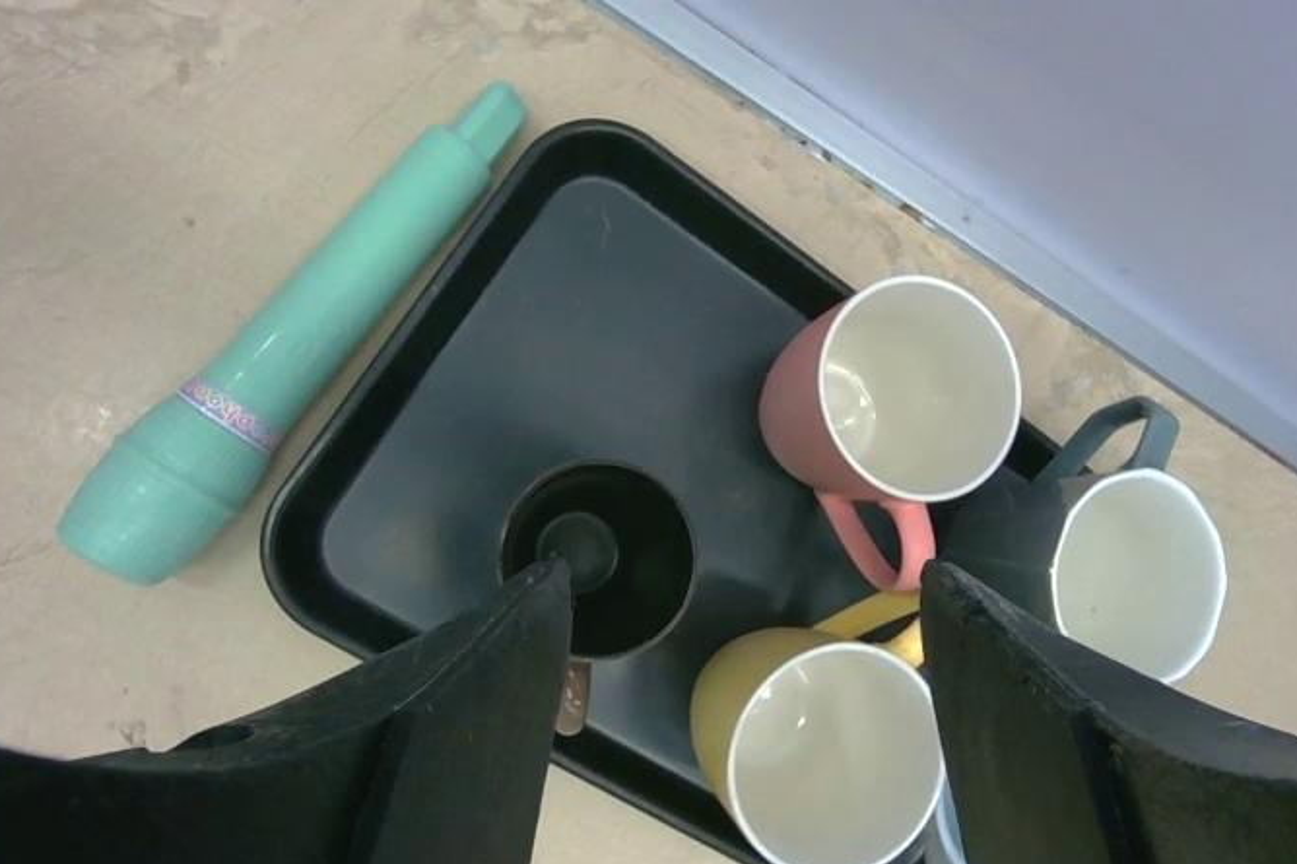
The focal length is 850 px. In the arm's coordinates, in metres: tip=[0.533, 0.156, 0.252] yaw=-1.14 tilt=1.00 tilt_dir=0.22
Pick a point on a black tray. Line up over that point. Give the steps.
Black tray: at (618, 299)
Going straight down, the gripper lands at: (602, 618)
Error right in the image ~ 0.010 m
Error up in the image ~ 0.139 m
Image right, in the arm's axes = (cos(yaw), sin(yaw)) = (cos(-1.14), sin(-1.14)) = (0.418, -0.909)
Image up, in the arm's axes = (-sin(yaw), cos(yaw)) = (0.909, 0.418)
Move = error right * image right + error up * image up = 0.010 * (0.418, -0.909) + 0.139 * (0.909, 0.418) = (0.131, 0.049) m
Target = tip + move = (0.533, 0.156) + (0.131, 0.049) = (0.664, 0.205) m
Length of the move = sqrt(0.131**2 + 0.049**2) = 0.140 m
Already lined up (within 0.02 m)? 0.140 >= 0.02, so no
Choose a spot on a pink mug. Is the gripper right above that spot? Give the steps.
Pink mug: at (892, 383)
Going straight down, the gripper lands at: (602, 618)
Error right in the image ~ 0.129 m
Error up in the image ~ 0.104 m
Image right, in the arm's axes = (cos(yaw), sin(yaw)) = (cos(-1.14), sin(-1.14)) = (0.418, -0.909)
Image up, in the arm's axes = (-sin(yaw), cos(yaw)) = (0.909, 0.418)
Move = error right * image right + error up * image up = 0.129 * (0.418, -0.909) + 0.104 * (0.909, 0.418) = (0.148, -0.074) m
Target = tip + move = (0.533, 0.156) + (0.148, -0.074) = (0.681, 0.082) m
Length of the move = sqrt(0.148**2 + (-0.074)**2) = 0.165 m
Lined up (within 0.02 m)? 0.165 >= 0.02, so no
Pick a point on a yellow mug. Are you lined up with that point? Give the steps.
Yellow mug: at (812, 719)
Going straight down, the gripper lands at: (602, 618)
Error right in the image ~ 0.098 m
Error up in the image ~ -0.044 m
Image right, in the arm's axes = (cos(yaw), sin(yaw)) = (cos(-1.14), sin(-1.14)) = (0.418, -0.909)
Image up, in the arm's axes = (-sin(yaw), cos(yaw)) = (0.909, 0.418)
Move = error right * image right + error up * image up = 0.098 * (0.418, -0.909) + (-0.044) * (0.909, 0.418) = (0.001, -0.107) m
Target = tip + move = (0.533, 0.156) + (0.001, -0.107) = (0.534, 0.049) m
Length of the move = sqrt(0.001**2 + (-0.107)**2) = 0.107 m
Lined up (within 0.02 m)? 0.107 >= 0.02, so no
